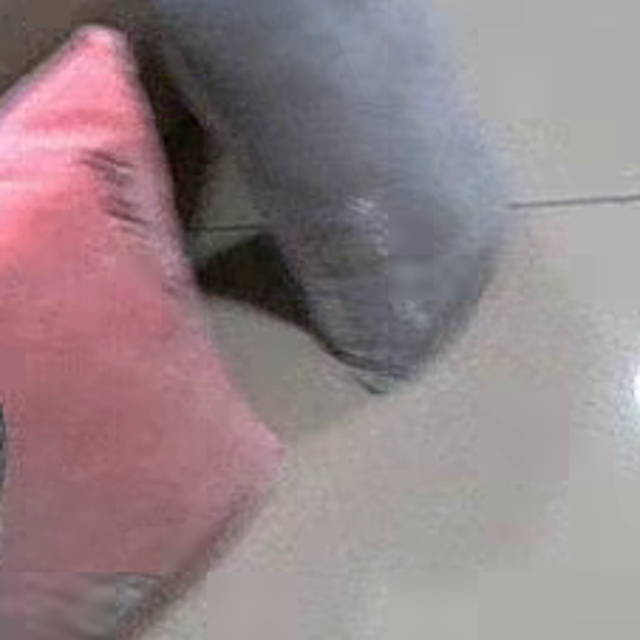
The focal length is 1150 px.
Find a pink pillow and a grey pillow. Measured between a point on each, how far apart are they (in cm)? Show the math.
Pink pillow: pixel (26, 349), depth ≈ 62.7 cm
Grey pillow: pixel (344, 134), depth ≈ 80.8 cm
Gap across the image ≈ 23.3 cm
Depth gap = 80.8 - 62.7 = 18.1 cm
Total distance = √(gap across the image² + depth gap²) = √(23.3² + 18.1²) = 29.5 cm
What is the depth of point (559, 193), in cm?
105.4
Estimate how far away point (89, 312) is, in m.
0.647
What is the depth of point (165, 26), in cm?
73.1
